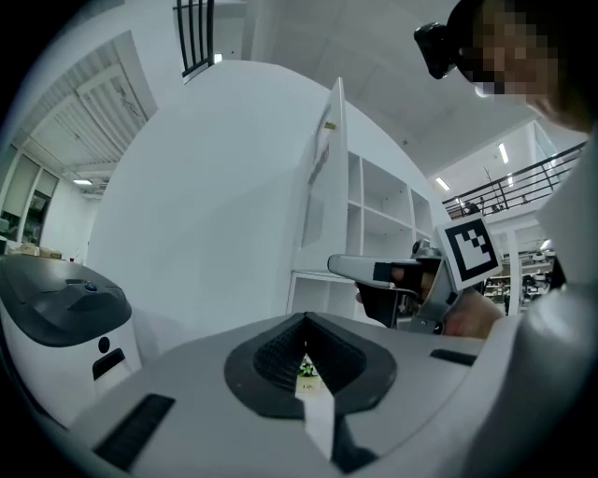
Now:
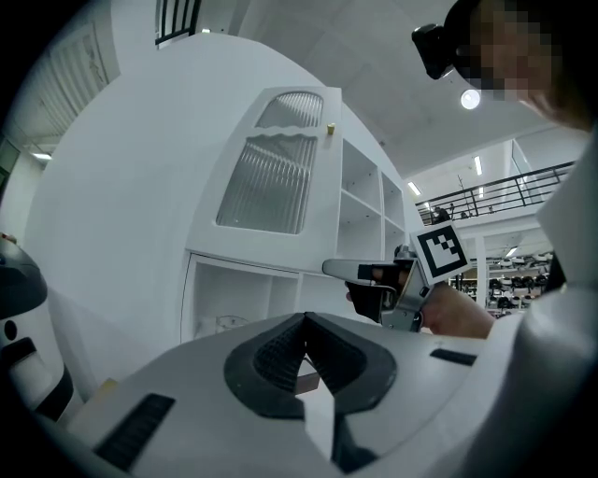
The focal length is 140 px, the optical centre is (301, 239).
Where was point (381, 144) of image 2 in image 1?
[404, 144]
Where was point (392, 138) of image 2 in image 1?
[414, 136]
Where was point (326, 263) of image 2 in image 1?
moved
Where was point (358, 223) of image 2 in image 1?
[393, 235]
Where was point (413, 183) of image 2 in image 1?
[441, 178]
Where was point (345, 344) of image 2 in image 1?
on the gripper
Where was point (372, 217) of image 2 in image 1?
[405, 230]
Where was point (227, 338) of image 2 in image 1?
on the gripper
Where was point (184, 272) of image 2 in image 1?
[288, 284]
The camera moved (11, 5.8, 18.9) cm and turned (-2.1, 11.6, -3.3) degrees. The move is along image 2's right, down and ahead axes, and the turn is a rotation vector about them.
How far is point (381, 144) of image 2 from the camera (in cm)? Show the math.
Match in image 1: (404, 144)
Lens distortion: too large to triangulate
Estimated depth ≈ 360.2 cm
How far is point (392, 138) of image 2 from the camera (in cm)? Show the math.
Match in image 1: (414, 136)
Lens distortion: too large to triangulate
Estimated depth ≈ 334.3 cm
